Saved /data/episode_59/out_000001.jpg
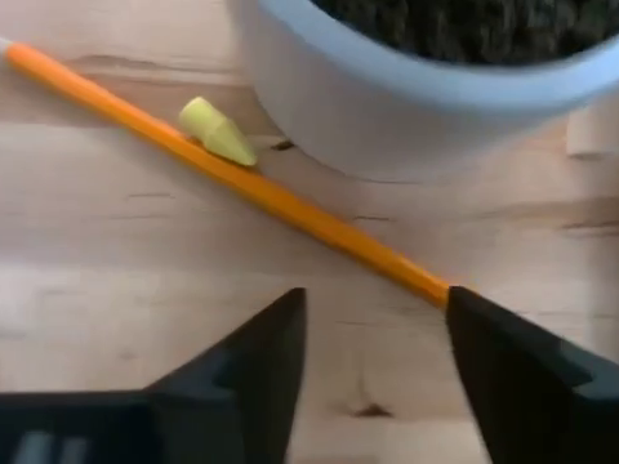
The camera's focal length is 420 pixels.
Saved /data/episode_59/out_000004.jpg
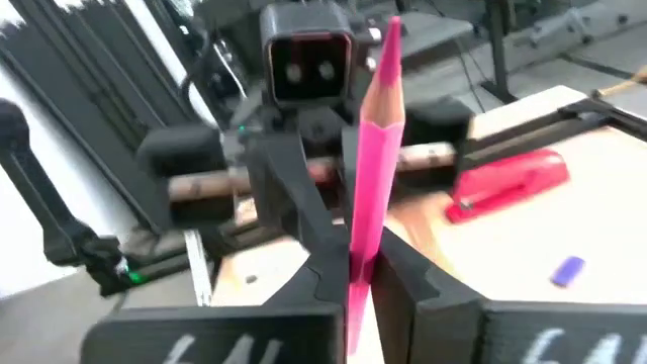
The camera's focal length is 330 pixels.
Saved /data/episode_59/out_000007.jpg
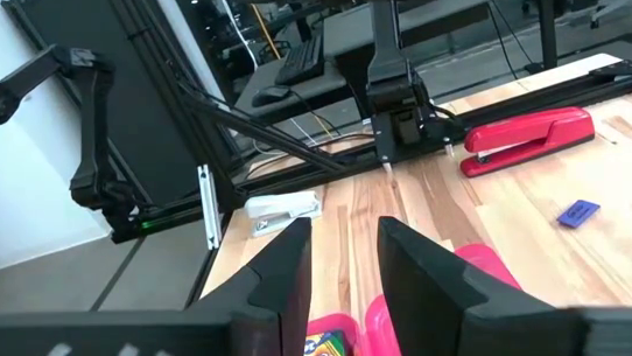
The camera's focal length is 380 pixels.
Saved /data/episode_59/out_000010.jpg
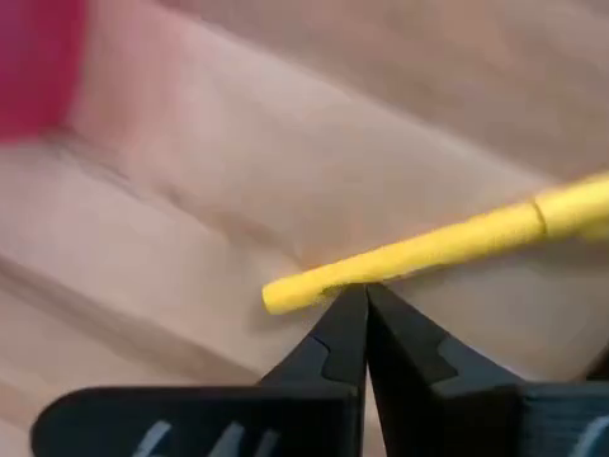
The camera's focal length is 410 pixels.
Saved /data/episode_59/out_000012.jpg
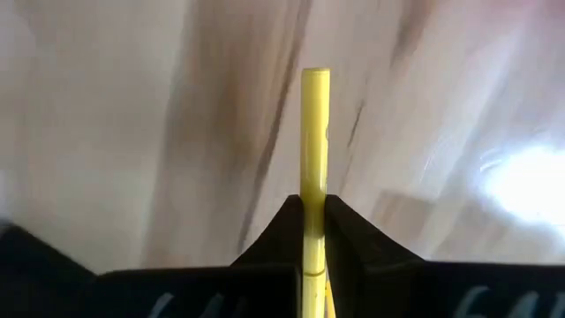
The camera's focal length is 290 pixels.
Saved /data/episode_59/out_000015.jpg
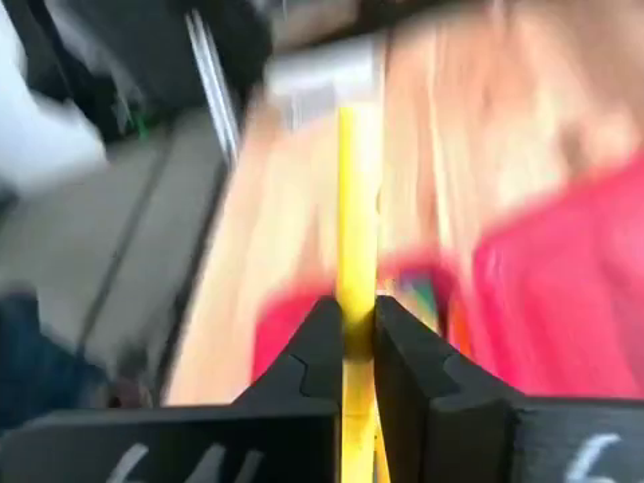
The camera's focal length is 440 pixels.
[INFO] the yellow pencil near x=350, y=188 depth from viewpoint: 9.2 cm
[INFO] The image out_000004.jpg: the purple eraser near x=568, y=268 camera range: 36.0 cm
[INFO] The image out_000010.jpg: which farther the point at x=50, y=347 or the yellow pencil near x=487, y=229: the point at x=50, y=347
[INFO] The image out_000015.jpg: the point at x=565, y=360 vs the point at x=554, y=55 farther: the point at x=554, y=55
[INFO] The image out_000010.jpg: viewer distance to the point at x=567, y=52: 9.6 cm
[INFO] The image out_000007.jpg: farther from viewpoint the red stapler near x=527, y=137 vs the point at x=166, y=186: the point at x=166, y=186
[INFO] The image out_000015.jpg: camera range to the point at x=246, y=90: 55.7 cm
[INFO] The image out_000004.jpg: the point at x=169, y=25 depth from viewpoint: 305.3 cm
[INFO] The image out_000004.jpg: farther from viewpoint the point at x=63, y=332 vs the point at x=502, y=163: the point at x=63, y=332
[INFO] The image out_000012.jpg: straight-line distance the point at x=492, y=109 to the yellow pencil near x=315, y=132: 8.5 cm
